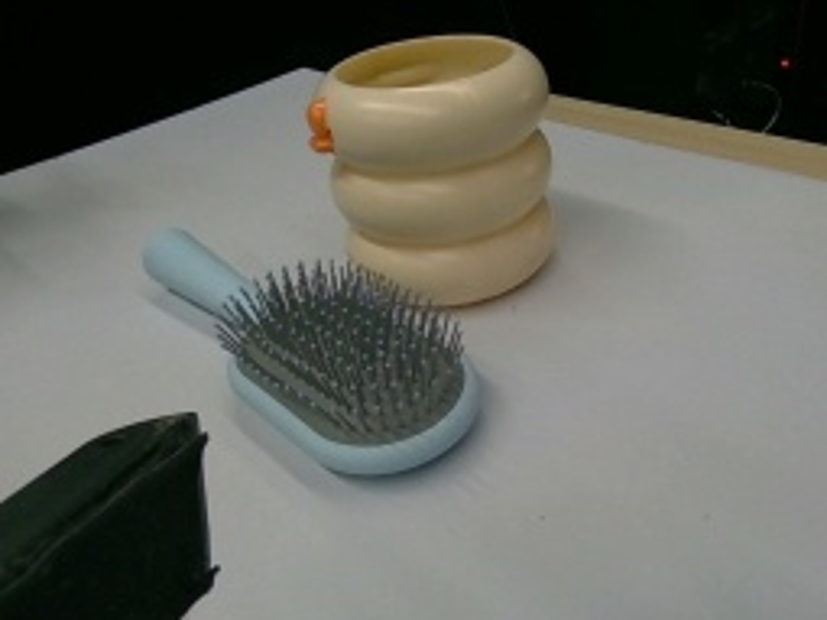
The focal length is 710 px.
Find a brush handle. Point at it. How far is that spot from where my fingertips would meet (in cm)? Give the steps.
Where the fingertips would meet: pixel (534, 424), depth ≈ 11.2 cm
Brush handle: pixel (186, 267), depth ≈ 34.2 cm
Forward = object depth − fingertip depth = 34.2 − 11.2 = 23.0 cm
Right of the fingertips ≈ -15.1 cm
Down from the fingertips ≈ -6.2 cm
Total distance = √(forward² + right² + down²) = √(23.0² + (-15.1)² + (-6.2)²) = 28.2 cm
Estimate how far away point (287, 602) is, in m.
0.213
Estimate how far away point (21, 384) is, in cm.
32.3
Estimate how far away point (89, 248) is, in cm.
42.9
